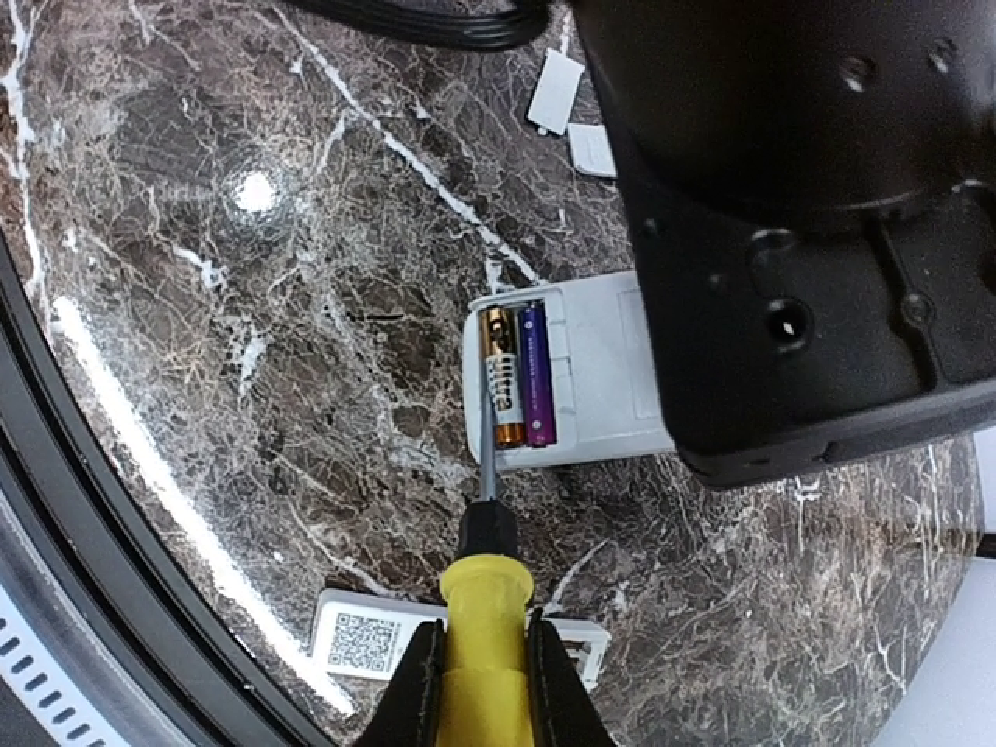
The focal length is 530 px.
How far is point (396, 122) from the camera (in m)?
0.25
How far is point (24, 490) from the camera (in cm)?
17.7
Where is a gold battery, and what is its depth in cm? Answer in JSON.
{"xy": [500, 354], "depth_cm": 15.3}
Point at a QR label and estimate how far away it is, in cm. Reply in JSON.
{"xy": [364, 641], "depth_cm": 20.8}
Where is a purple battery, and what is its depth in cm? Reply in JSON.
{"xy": [534, 349], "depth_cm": 15.0}
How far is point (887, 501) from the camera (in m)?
0.39
